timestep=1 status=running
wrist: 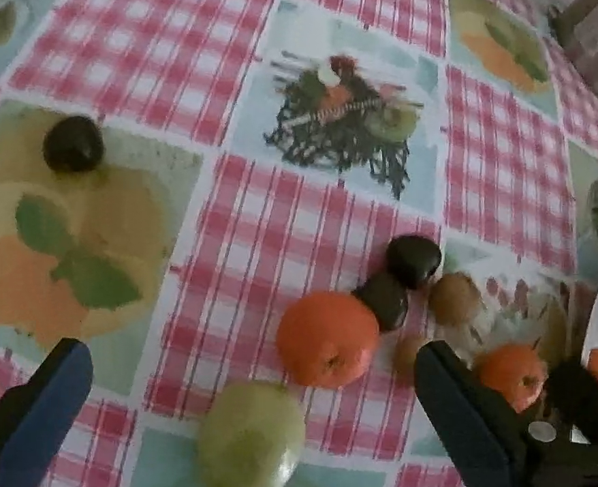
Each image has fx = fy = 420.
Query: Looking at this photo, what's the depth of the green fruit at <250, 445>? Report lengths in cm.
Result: about 13.2 cm
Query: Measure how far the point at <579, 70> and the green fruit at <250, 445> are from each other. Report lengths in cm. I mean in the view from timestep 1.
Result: about 43.9 cm
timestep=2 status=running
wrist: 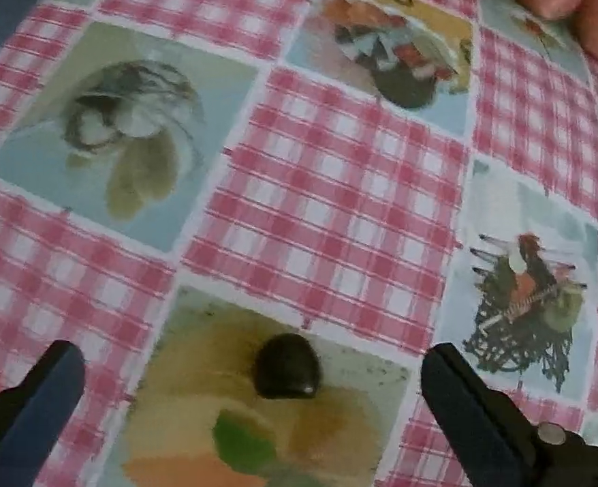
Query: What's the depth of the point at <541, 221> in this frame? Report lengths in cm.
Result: about 22.7 cm
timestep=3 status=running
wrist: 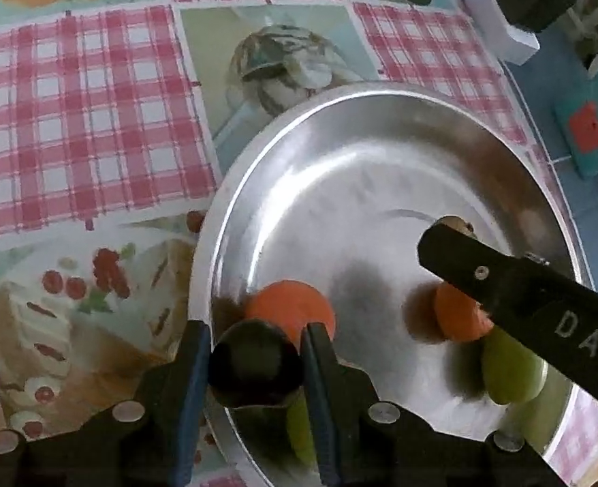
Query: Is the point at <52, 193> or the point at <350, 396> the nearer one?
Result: the point at <350, 396>
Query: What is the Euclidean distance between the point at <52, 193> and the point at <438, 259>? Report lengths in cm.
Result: about 16.6 cm
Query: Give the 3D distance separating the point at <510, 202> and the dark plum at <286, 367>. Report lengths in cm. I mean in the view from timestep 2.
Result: about 16.3 cm
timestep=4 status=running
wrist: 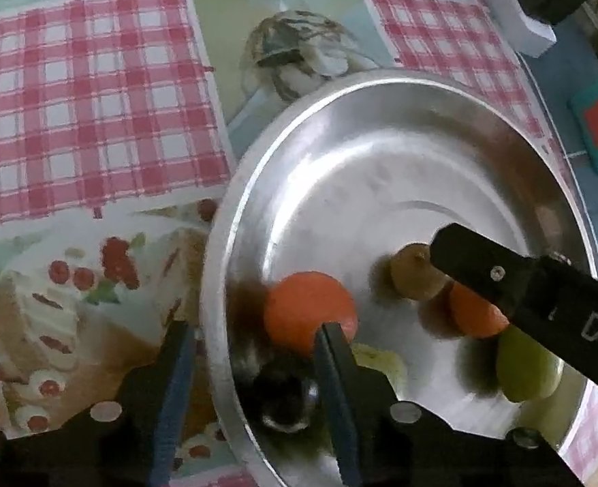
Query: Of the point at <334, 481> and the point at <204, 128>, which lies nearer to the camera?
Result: the point at <334, 481>
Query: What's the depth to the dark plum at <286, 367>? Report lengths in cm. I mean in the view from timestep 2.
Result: about 15.8 cm
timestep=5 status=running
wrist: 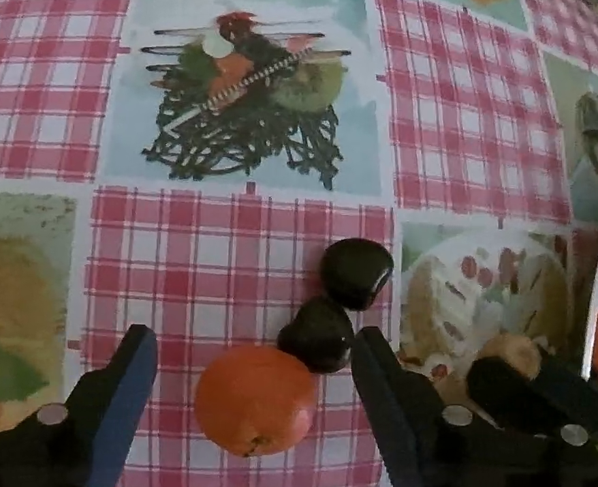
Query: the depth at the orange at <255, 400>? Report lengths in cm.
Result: about 11.9 cm
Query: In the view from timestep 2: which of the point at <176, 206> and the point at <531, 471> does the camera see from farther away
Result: the point at <176, 206>
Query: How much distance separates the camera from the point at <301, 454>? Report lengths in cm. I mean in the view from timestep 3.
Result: about 16.0 cm
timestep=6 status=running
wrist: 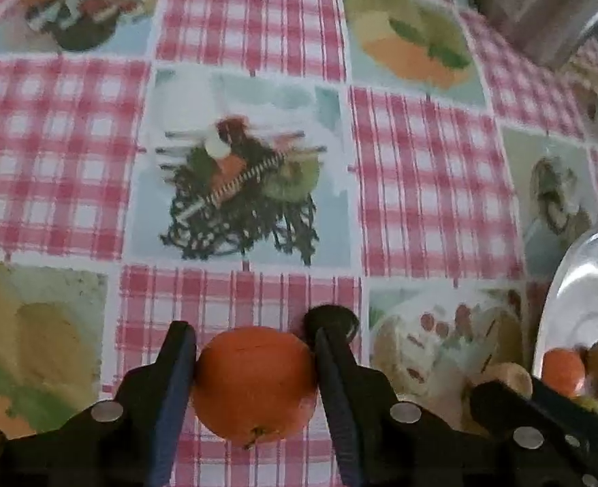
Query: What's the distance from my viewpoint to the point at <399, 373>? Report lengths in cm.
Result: about 21.2 cm
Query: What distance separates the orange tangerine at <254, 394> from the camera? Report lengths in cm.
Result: about 11.0 cm
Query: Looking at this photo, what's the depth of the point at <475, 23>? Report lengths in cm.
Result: about 32.0 cm
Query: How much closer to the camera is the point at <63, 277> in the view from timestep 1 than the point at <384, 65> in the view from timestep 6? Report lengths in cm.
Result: 10.9 cm
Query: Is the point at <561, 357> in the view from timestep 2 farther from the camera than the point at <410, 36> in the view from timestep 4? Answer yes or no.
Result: no
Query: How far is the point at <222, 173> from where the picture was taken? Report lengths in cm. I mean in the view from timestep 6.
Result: about 21.6 cm
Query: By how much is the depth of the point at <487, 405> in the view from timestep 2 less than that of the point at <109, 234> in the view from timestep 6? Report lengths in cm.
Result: 10.8 cm
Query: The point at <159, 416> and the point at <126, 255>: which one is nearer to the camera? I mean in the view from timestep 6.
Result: the point at <159, 416>
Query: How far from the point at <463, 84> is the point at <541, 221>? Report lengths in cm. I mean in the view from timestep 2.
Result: about 10.0 cm
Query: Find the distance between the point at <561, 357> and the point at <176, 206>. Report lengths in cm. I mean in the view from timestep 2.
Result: about 22.9 cm
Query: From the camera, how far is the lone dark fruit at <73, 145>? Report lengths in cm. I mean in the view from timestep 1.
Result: about 15.5 cm
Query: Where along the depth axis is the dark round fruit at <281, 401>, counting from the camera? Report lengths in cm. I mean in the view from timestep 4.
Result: about 14.2 cm
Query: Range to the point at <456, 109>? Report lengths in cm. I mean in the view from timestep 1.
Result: about 25.0 cm
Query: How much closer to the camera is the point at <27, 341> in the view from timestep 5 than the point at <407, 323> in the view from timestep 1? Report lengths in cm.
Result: 7.1 cm
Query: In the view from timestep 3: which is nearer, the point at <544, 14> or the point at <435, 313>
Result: the point at <435, 313>
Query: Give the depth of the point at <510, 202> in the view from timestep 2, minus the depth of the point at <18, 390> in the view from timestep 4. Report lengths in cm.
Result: 9.1 cm
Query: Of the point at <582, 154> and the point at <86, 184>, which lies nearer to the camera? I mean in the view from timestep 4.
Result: the point at <86, 184>
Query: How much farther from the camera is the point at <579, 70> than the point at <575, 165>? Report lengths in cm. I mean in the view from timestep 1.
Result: about 5.1 cm
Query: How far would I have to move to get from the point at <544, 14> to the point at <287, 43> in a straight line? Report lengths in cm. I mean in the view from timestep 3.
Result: about 22.7 cm
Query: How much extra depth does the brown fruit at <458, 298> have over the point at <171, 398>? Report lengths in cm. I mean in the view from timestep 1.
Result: about 3.1 cm
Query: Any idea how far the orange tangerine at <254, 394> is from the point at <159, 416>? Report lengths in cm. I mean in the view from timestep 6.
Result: about 3.7 cm
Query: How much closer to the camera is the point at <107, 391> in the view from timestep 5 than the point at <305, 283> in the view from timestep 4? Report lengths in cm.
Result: 8.7 cm
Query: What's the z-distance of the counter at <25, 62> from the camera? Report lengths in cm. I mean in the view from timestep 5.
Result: about 14.2 cm
